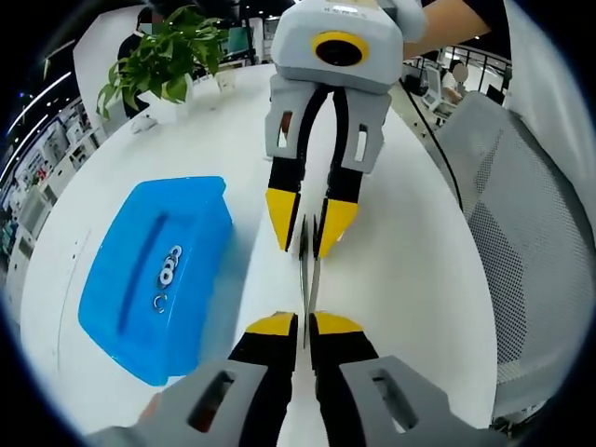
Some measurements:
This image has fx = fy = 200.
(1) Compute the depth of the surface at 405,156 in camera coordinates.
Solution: approx. 26.5 cm
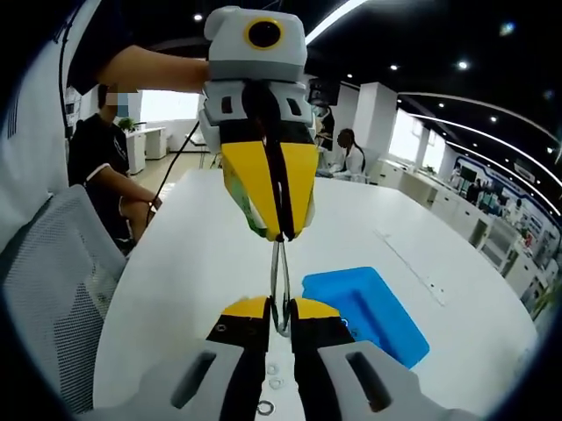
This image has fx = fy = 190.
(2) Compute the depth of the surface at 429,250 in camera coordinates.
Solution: approx. 42.2 cm
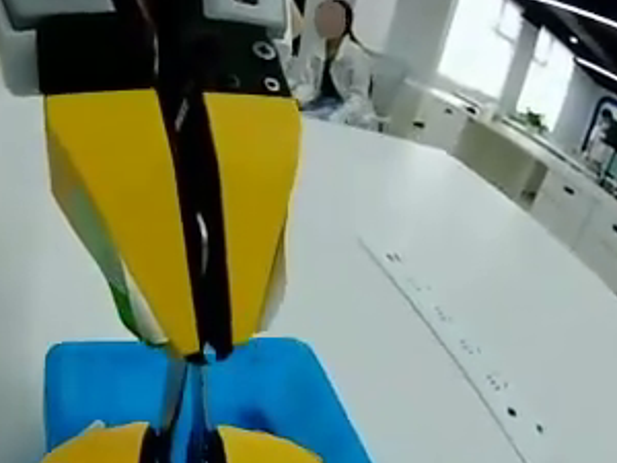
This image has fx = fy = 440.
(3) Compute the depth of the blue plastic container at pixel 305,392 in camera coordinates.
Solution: approx. 19.8 cm
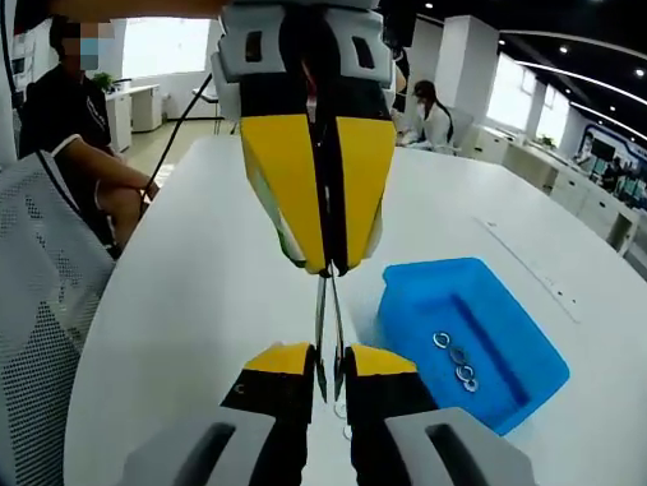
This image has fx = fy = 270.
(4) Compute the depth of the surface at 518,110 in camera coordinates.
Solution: approx. 388.7 cm
